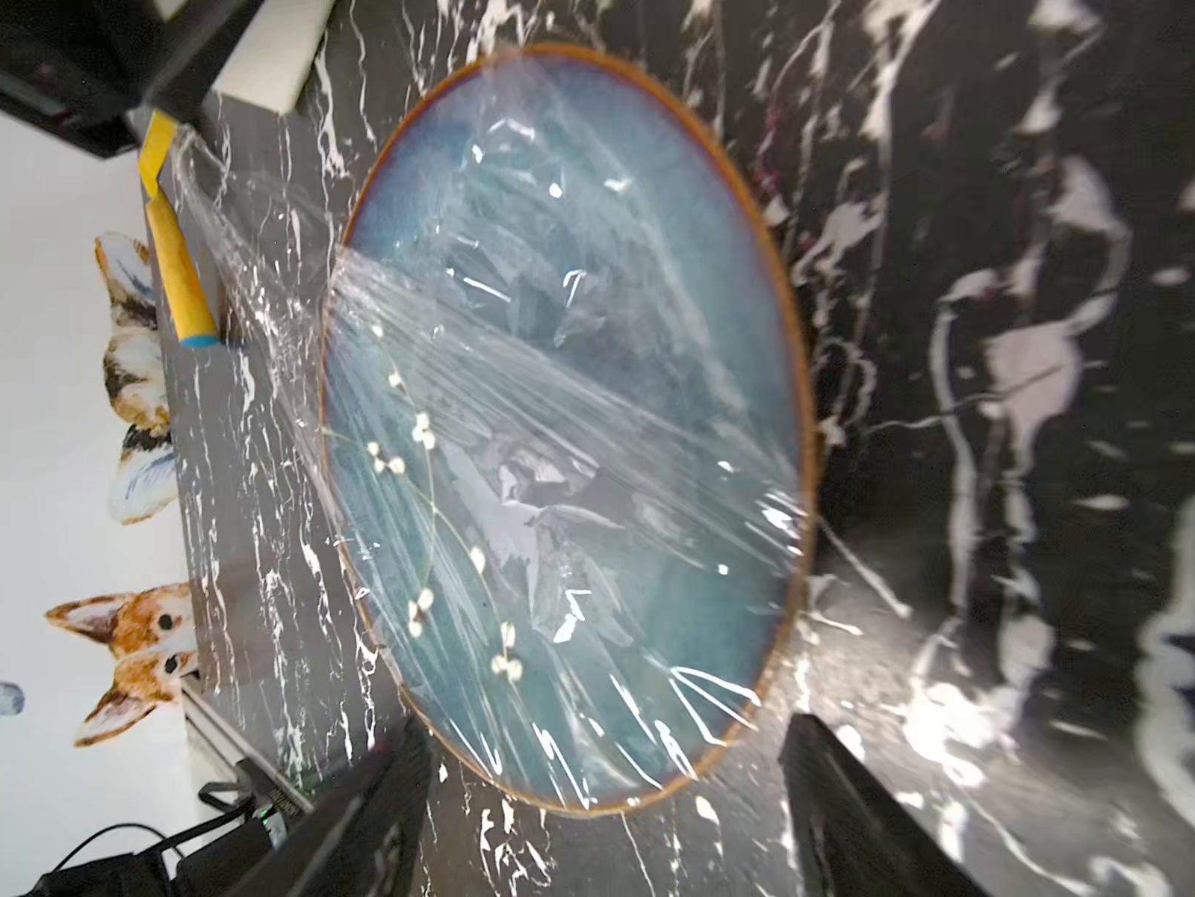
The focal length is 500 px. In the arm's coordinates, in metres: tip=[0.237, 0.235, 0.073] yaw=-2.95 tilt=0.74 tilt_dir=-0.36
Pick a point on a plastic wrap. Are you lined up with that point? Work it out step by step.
Plastic wrap: at (534, 359)
Going straight down, the gripper lands at: (742, 631)
Error right in the picture ≈ -0.071 m
Error up in the picture ≈ 0.073 m
Picture right, in the arm's axes = (cos(yaw), sin(yaw)) = (cos(-2.95), sin(-2.95)) = (-0.982, -0.190)
Picture up, in the arm's axes = (-sin(yaw), cos(yaw)) = (0.190, -0.982)
Move = error right × picture right + error up × picture up = -0.071 × (-0.982, -0.190) + 0.073 × (0.190, -0.982) = (0.084, -0.058) m
Target = tip + move = (0.237, 0.235) + (0.084, -0.058) = (0.321, 0.177) m
Length of the move = √(0.084² + (-0.058)²) = 0.102 m
Lined up (within 0.02 m)? 0.102 ≥ 0.02, so no
